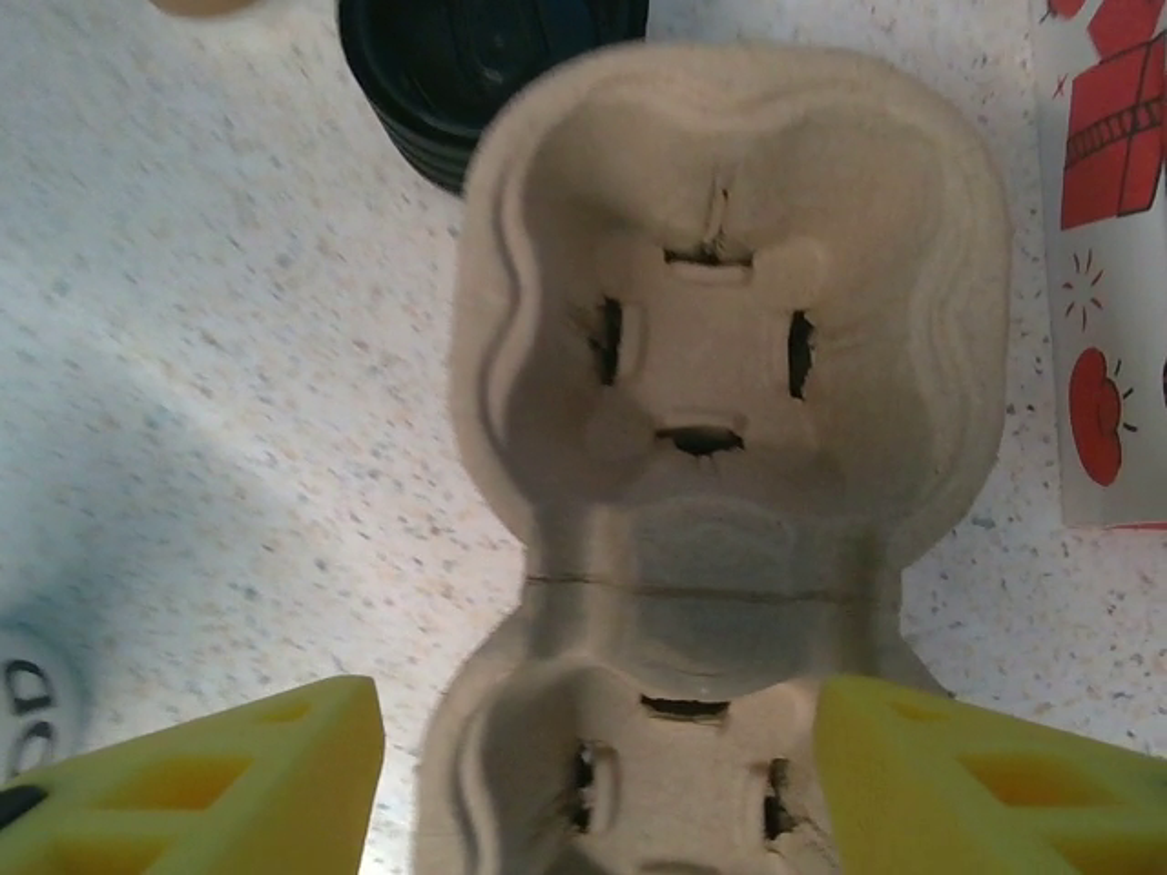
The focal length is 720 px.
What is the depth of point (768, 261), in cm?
17.4
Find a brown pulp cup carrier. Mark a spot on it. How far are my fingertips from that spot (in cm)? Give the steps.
Where the fingertips would meet: at (596, 709), depth ≈ 9.3 cm
Brown pulp cup carrier: at (732, 310), depth ≈ 17.4 cm
Forward = object depth − fingertip depth = 17.4 − 9.3 = 8.1 cm
Right of the fingertips ≈ 3.4 cm
Down from the fingertips ≈ -6.7 cm
Total distance = √(forward² + right² + down²) = √(8.1² + 3.4² + (-6.7)²) = 11.0 cm
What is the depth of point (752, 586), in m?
0.13
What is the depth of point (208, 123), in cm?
26.7
